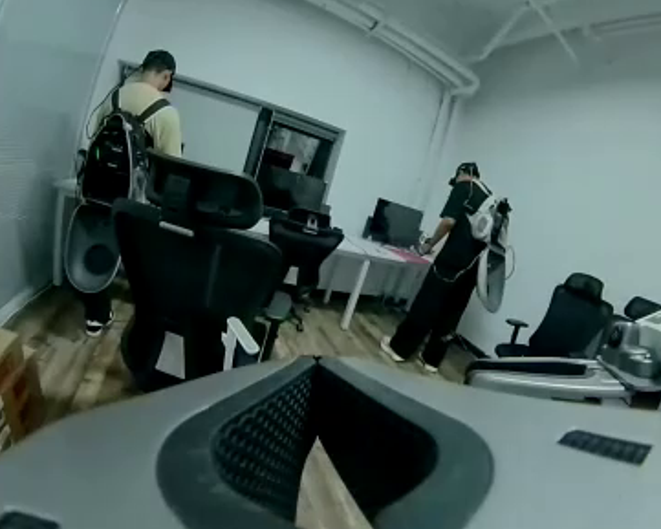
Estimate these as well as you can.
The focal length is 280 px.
how far away is point (409, 238) from the camera in this shot
Answer:
2.96 metres
how far away is point (207, 90) from the camera in this shot
Answer:
2.02 metres
how far away is point (480, 326) from the camera in this shot
Answer:
2.63 metres
how far away is point (533, 324) from the camera in this shot
Answer:
2.16 metres
how far away is point (290, 284) from the camera in this shot
Answer:
2.10 metres
how far away is point (348, 22) from the camera in this shot
Answer:
2.09 metres
Along the viewing direction, how far away is point (215, 21)?
Answer:
1.70 metres
